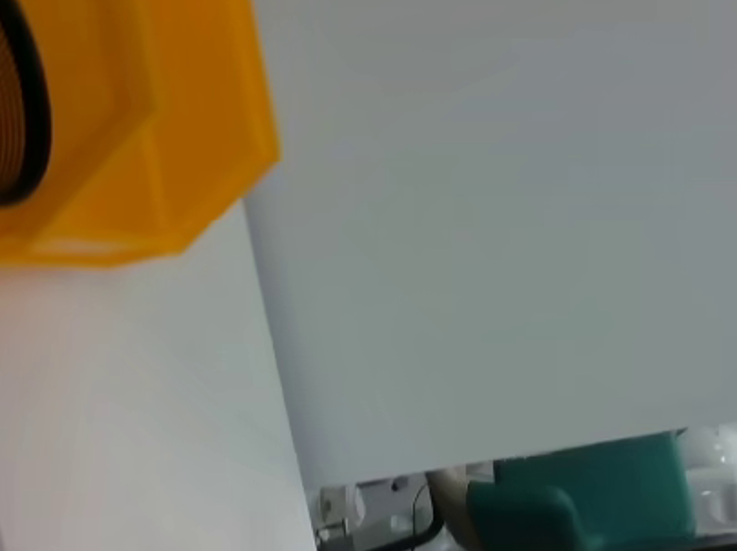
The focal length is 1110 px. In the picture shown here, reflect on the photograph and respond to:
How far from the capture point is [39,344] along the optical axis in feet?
1.659

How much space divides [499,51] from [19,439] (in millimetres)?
478

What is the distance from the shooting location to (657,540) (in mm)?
1617

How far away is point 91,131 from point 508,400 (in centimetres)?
49.9

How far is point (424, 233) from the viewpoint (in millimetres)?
830

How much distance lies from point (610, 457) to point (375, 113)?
1039 millimetres

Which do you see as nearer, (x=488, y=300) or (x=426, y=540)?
(x=488, y=300)

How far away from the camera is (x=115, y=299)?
0.592 m

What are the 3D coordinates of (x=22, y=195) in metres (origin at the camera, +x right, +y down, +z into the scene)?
(-0.098, -0.023, 0.314)

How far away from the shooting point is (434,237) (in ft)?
2.718

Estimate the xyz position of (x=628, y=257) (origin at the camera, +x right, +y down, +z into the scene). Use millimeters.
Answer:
(185, -13, 799)

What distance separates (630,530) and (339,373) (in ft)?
3.051

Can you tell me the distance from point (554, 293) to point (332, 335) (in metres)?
0.170

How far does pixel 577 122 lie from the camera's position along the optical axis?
0.802 metres

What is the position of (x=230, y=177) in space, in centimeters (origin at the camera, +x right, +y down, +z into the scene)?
(-6.4, -4.6, 51.4)

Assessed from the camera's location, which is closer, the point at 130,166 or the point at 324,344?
the point at 130,166

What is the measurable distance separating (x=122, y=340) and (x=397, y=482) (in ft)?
6.464

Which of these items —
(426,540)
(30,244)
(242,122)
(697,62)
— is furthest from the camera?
(426,540)

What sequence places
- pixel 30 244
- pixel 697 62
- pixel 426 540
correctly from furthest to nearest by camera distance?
1. pixel 426 540
2. pixel 697 62
3. pixel 30 244

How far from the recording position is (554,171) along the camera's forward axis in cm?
80.7

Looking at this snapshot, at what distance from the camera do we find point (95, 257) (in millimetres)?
494

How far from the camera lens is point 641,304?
0.799 metres
